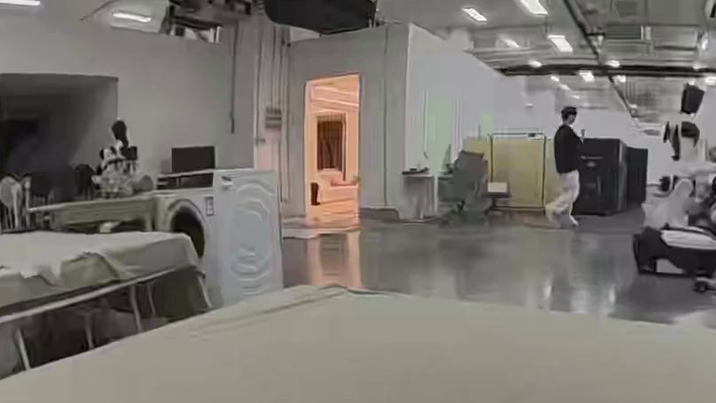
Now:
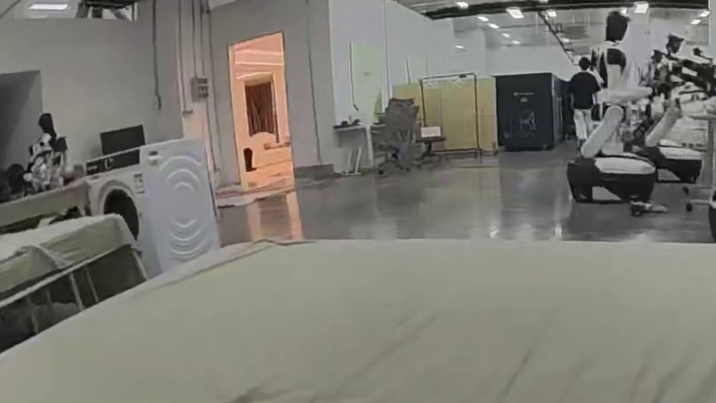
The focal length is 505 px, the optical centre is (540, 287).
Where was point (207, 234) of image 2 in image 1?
[270, 265]
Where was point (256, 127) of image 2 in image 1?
[324, 162]
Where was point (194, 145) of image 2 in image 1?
[266, 176]
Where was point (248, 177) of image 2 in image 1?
[312, 211]
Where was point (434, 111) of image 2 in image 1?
[502, 166]
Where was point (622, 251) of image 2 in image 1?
[703, 339]
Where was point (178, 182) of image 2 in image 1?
[248, 210]
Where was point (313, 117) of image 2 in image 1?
[383, 160]
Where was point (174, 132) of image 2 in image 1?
[245, 159]
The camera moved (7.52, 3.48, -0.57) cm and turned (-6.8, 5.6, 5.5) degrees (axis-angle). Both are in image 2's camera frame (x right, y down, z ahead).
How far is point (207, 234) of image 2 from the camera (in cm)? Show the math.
In image 1: (270, 265)
Lens distortion: too large to triangulate
Depth by eye ≈ 268.2 cm
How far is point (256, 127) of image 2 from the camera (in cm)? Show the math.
In image 1: (324, 162)
Lens distortion: too large to triangulate
Depth by eye ≈ 707.8 cm
